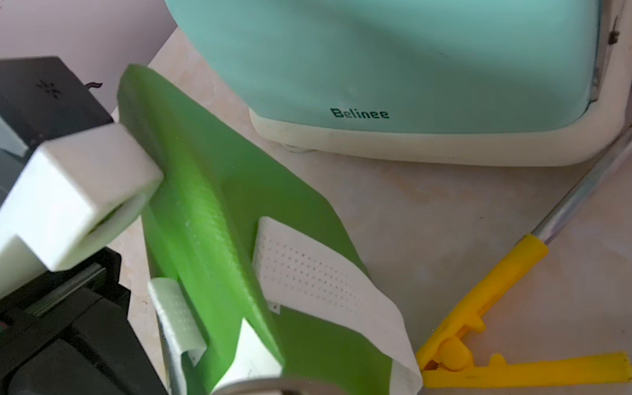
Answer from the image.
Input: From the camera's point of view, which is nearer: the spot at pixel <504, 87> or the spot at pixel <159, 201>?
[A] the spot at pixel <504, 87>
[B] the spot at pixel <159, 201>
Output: B
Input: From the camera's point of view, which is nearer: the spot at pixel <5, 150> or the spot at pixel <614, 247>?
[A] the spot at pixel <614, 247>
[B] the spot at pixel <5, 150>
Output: B
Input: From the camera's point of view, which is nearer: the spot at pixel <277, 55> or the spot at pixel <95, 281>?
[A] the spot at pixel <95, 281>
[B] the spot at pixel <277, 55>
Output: A
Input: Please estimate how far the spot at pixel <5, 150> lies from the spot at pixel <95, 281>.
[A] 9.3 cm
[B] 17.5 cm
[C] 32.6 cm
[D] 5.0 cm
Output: A
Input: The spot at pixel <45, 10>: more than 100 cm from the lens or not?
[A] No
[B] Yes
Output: A
